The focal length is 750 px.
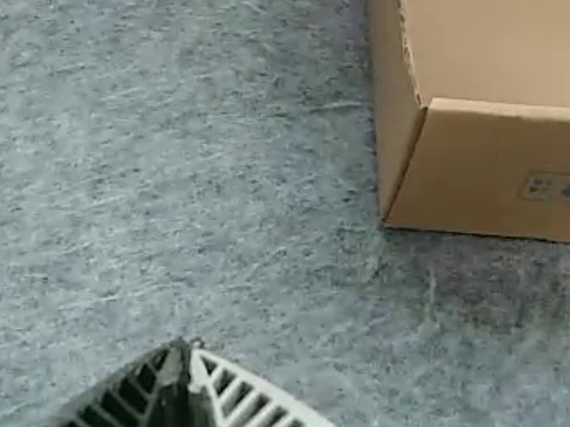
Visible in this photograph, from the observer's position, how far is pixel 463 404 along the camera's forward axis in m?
0.195

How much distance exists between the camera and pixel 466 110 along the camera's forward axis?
0.602 ft

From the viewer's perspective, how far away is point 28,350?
0.638 ft

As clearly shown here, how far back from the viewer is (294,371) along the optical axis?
0.197 metres

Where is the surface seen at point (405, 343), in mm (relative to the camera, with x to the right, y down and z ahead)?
(32, 35, 204)

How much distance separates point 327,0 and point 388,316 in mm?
135

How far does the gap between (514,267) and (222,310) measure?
3.37 inches

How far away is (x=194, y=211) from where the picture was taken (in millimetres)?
225

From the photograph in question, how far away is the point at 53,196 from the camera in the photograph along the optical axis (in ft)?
0.738

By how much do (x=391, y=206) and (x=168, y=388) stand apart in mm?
114

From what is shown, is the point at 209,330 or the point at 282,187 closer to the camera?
the point at 209,330

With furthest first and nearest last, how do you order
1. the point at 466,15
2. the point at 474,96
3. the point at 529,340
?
the point at 466,15, the point at 474,96, the point at 529,340

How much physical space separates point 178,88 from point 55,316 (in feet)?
0.306

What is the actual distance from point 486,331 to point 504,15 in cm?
13.3

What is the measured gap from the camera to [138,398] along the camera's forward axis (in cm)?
11.3

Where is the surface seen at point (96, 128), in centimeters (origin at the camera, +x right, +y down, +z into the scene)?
(-6.1, -2.8, 24.2)

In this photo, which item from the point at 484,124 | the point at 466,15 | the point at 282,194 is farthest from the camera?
the point at 466,15

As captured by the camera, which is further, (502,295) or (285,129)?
(285,129)

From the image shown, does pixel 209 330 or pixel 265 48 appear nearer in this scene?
pixel 209 330

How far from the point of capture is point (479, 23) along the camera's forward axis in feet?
0.925

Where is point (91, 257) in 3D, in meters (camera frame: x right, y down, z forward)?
(-0.056, 0.013, 0.213)

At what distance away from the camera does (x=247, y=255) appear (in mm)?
217

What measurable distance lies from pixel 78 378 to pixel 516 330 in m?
0.119
